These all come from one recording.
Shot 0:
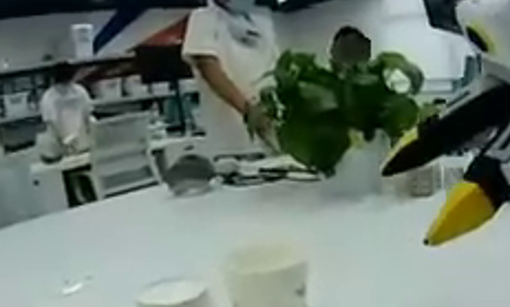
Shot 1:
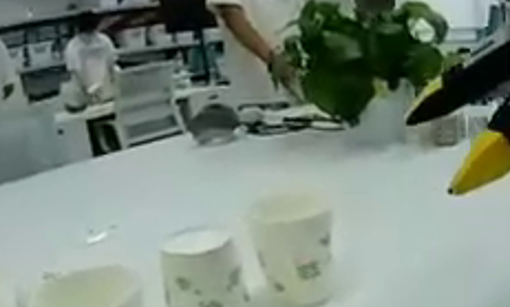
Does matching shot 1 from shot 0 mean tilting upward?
No.
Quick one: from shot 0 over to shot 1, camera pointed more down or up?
Down.
